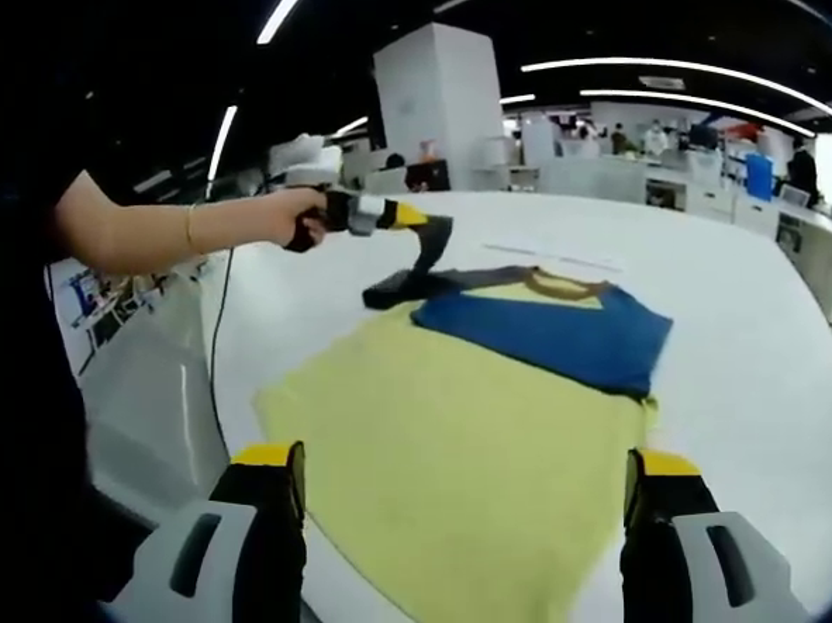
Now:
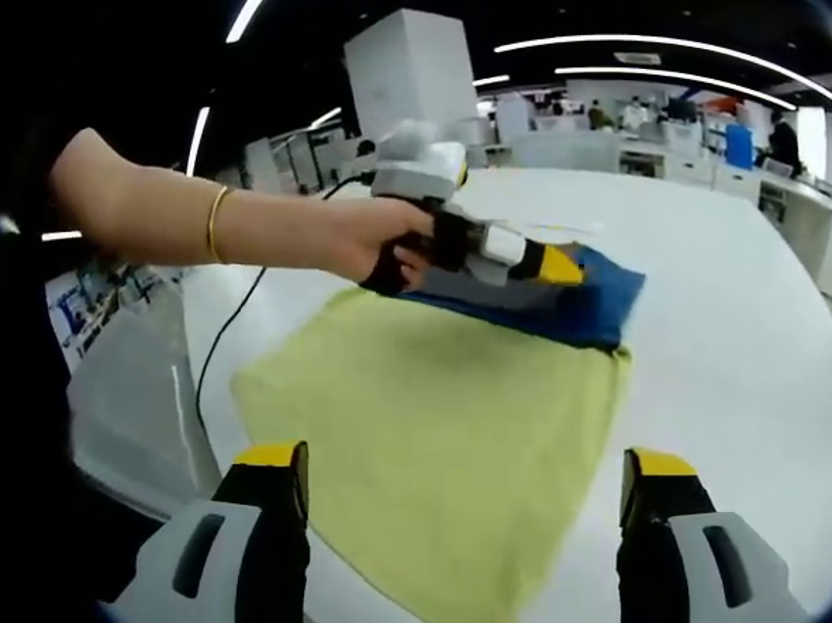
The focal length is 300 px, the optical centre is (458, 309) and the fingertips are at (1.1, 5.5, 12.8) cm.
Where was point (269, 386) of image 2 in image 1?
[293, 405]
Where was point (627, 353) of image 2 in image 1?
[654, 401]
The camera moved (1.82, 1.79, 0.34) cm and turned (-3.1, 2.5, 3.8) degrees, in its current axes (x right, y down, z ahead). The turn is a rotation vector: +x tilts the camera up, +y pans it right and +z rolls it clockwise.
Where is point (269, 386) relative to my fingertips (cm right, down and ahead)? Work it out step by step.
In image 1: (293, 405)
Lens distortion: too large to triangulate
Depth ~ 26.9 cm
Right of the camera ~ -20.4 cm
Down from the camera ~ 8.3 cm
From the fingertips = (right, down, depth) - fingertips = (-20.4, 8.3, 26.9) - (1.1, 5.5, 12.8) = (-21.5, 2.8, 14.1) cm
Between the fingers? no
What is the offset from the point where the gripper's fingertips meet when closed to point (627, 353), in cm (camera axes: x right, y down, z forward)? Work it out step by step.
In image 1: (654, 401)
Lens distortion: too large to triangulate
Depth ~ 22.5 cm
Right of the camera ~ 14.4 cm
Down from the camera ~ 3.8 cm
From the fingertips = (right, down, depth) - fingertips = (14.4, 3.8, 22.5) - (1.1, 5.5, 12.8) = (13.3, -1.7, 9.7) cm
Between the fingers? no
